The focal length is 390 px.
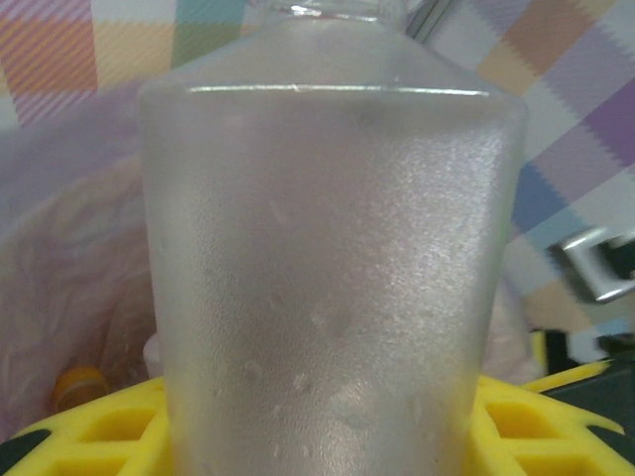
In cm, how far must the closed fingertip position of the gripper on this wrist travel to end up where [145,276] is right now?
22.9

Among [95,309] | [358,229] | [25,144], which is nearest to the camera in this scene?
[358,229]

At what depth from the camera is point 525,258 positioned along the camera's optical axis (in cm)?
66.0

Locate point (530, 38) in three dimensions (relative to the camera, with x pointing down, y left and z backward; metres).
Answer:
(-0.295, -0.320, -0.565)

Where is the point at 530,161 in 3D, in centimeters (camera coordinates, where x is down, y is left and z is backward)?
(-12.4, -34.6, -61.3)

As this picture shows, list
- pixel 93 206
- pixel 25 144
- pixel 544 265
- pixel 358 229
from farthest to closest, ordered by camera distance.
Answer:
pixel 544 265
pixel 93 206
pixel 25 144
pixel 358 229

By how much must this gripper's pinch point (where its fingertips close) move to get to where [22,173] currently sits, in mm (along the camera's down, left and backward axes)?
(-60, 111, -53)

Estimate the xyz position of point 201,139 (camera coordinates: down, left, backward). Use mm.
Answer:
(-14, 15, -53)

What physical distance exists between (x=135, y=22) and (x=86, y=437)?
47.8 centimetres

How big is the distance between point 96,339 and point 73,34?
12.69 inches

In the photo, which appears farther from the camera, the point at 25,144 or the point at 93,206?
the point at 93,206

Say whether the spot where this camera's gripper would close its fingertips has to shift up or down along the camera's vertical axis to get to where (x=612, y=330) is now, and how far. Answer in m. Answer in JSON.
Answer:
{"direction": "down", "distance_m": 0.103}

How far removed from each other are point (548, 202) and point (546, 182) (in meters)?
0.03

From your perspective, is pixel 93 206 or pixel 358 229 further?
pixel 93 206

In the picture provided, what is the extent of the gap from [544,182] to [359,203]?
2.171 feet

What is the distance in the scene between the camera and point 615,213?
542 mm

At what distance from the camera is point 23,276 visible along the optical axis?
18.5 centimetres

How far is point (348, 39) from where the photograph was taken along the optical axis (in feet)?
0.20

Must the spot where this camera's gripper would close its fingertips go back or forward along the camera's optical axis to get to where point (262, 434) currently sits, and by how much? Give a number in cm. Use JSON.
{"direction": "back", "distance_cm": 3.8}

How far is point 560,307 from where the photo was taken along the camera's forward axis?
635 mm

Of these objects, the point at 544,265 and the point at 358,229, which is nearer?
the point at 358,229

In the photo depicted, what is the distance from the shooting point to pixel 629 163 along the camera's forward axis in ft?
1.69

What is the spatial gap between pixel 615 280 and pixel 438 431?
209mm

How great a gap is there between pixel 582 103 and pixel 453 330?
63.0 centimetres

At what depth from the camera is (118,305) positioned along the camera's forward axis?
28.4 centimetres

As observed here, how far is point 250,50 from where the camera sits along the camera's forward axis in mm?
60

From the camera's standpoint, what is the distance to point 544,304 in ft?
2.15
